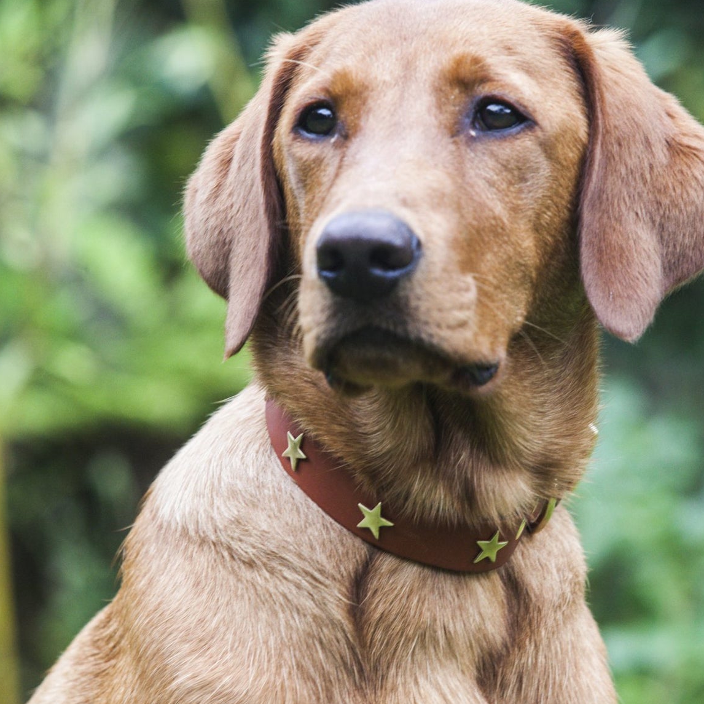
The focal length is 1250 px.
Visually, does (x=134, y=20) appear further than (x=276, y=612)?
Yes

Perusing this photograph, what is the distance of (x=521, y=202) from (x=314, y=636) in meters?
1.14

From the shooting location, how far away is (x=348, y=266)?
2595 millimetres

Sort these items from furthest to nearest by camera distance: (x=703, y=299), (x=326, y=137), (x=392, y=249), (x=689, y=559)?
1. (x=703, y=299)
2. (x=689, y=559)
3. (x=326, y=137)
4. (x=392, y=249)

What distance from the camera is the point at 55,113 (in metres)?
7.25

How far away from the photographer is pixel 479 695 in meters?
2.93

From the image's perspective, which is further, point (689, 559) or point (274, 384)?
point (689, 559)

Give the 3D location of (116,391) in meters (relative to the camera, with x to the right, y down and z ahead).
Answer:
(-1.22, 0.21, 6.53)

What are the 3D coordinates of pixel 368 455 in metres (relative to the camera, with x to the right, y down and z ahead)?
(0.04, 0.25, 3.02)

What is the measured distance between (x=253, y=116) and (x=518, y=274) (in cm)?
90

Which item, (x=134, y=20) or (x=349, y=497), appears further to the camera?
(x=134, y=20)

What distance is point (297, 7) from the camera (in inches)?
309

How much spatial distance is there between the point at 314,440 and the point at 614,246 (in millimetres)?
878

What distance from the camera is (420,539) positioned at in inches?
117

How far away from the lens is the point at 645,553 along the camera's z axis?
5.11 m

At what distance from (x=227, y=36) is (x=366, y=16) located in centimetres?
398

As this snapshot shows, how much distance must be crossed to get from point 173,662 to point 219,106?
5240 mm

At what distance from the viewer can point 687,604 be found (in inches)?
202

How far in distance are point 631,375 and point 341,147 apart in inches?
217

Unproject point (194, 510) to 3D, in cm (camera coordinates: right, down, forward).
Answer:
(-38, 38, 301)

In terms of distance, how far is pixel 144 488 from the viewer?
806 cm

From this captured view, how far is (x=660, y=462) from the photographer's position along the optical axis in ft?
17.7

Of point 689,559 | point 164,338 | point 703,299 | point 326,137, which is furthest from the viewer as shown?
point 703,299
